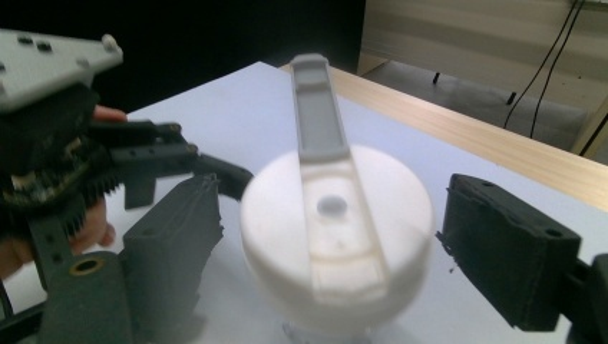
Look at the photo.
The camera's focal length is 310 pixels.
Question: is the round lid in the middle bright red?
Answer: No, the round lid is white.

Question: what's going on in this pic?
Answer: A round white lid with a grey flip-up tab sits between dark gripper jaws over a pale tabletop, with another gripper-like device and part of a hand at the left.

Question: Which one's further back, the spot at pixel 549,27 or the lid at 337,242? Return JSON.
Answer: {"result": "spot at pixel 549,27"}

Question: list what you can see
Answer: white lid with grey tab, dark gripper jaws, another mechanical device, part of a hand, pale tabletop, black cables

